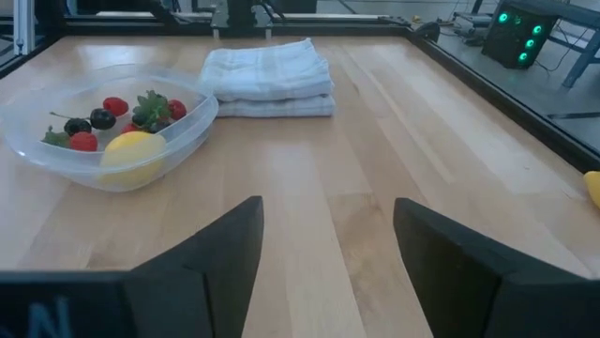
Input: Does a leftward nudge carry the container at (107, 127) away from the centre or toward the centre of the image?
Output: away from the centre
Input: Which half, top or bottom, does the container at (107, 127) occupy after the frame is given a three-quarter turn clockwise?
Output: bottom
